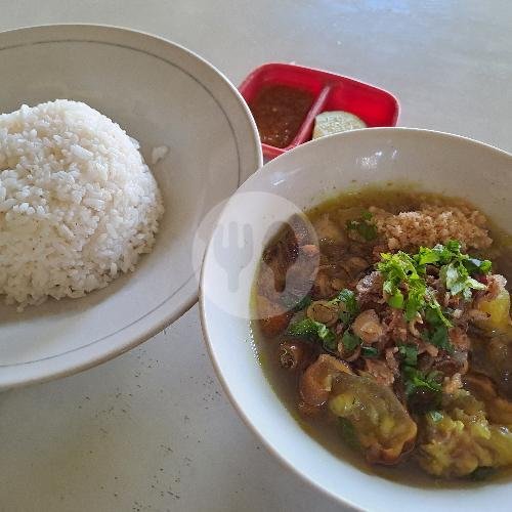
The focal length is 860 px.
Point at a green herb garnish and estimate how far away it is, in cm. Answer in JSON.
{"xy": [313, 332], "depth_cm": 42.2}
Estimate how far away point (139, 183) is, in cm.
49.8
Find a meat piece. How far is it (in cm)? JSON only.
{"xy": [321, 379], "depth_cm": 40.8}
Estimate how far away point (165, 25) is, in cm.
64.7
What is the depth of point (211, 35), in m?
0.635
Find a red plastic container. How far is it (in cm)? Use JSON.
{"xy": [325, 98], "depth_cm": 56.9}
